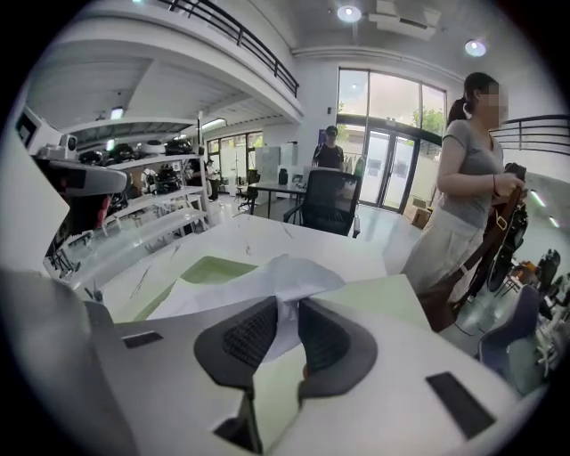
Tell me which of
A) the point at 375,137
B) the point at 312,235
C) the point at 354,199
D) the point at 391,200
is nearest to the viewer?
the point at 312,235

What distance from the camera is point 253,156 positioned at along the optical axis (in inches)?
211.56

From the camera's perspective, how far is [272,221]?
2.341 ft

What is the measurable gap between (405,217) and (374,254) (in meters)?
5.127

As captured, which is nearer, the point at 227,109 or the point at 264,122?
the point at 227,109

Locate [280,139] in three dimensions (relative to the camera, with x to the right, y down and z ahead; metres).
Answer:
(-0.341, -3.472, 4.639)

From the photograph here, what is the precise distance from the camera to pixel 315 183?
1312mm

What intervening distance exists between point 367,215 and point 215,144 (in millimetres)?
7298

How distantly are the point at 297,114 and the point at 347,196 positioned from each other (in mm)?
4307

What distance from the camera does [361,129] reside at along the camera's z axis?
12.015 ft

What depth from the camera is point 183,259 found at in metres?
0.396

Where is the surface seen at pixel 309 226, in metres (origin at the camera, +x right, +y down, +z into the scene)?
(0.216, -0.025, 1.399)

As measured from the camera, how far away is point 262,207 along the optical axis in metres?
4.297

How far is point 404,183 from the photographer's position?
381.0cm

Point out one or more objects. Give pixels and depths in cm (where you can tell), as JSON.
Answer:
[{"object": "folder", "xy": [209, 266], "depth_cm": 33.0}, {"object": "paper", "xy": [259, 280]}]

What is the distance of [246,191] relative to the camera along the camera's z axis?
14.422 ft

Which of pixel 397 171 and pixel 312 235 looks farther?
pixel 397 171

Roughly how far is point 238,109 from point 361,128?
4077mm
